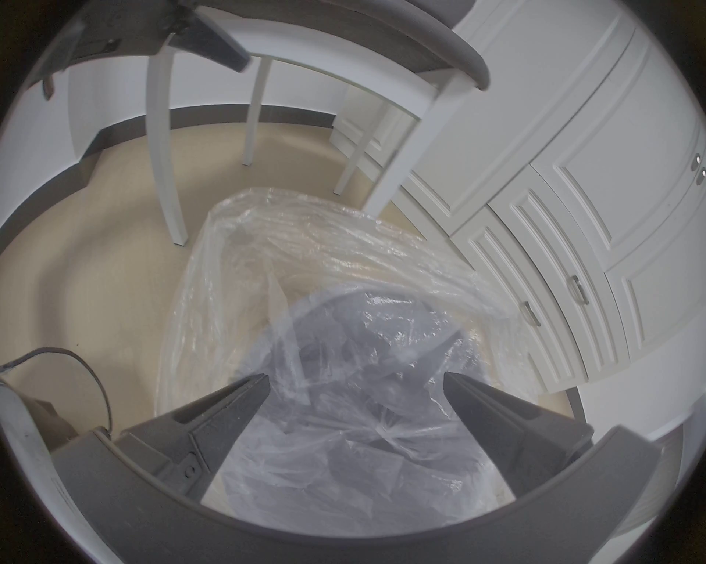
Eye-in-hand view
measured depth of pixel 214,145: 51 cm.
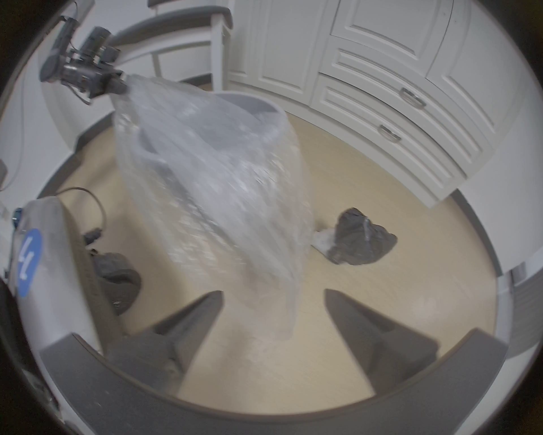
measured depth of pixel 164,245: 30 cm.
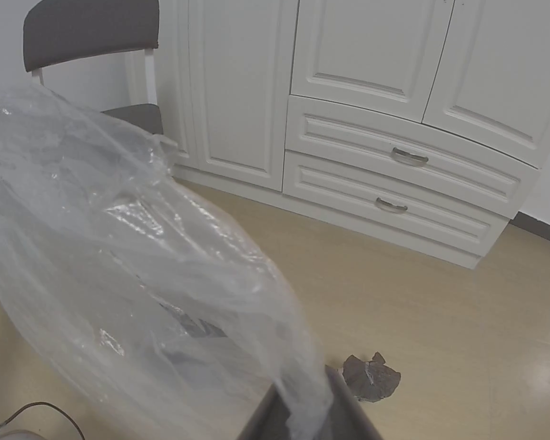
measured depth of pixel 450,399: 41 cm.
